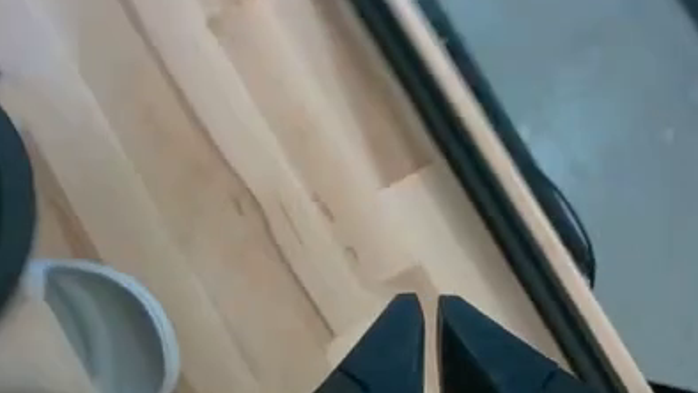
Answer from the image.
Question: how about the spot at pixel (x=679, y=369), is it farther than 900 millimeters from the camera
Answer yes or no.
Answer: yes

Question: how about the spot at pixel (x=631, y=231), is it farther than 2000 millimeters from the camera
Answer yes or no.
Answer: no

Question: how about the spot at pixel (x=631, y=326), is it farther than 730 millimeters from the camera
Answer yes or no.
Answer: yes

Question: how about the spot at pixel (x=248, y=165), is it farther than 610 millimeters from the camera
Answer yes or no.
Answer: no

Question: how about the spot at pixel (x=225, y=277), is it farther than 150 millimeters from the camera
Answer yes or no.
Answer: yes

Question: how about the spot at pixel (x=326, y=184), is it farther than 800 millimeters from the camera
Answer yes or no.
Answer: no

